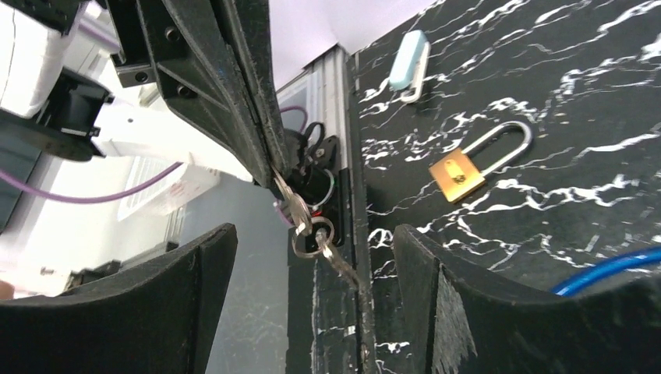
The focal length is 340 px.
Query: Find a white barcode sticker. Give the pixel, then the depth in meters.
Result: I don't see the white barcode sticker anywhere in the frame.
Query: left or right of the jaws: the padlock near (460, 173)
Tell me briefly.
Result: Right, as far as I can tell.
